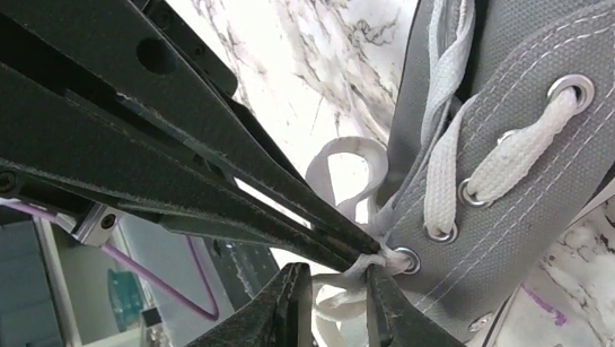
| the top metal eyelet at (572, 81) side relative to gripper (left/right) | right |
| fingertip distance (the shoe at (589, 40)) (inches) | 4 |
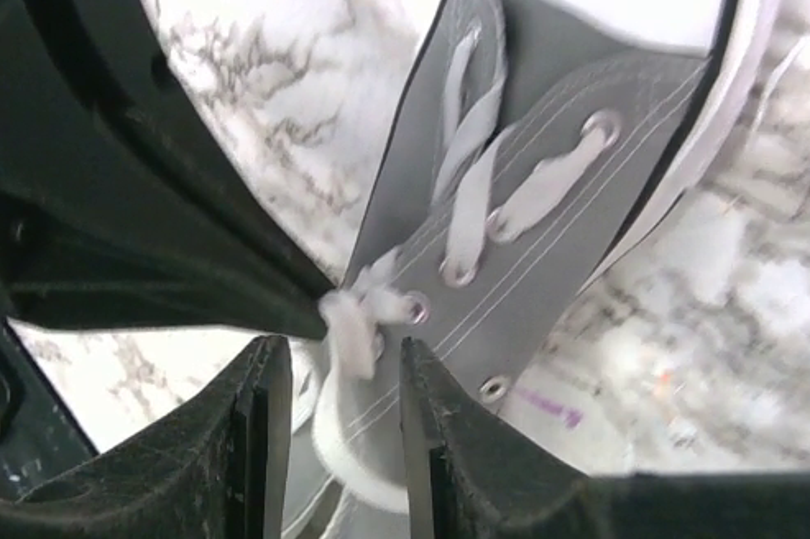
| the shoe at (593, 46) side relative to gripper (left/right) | right |
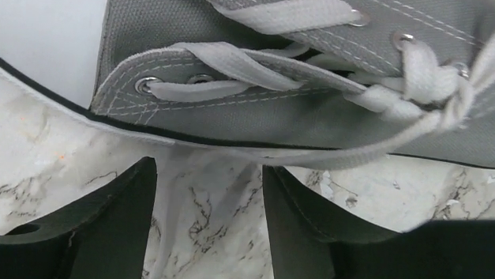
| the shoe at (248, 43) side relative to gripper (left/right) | right |
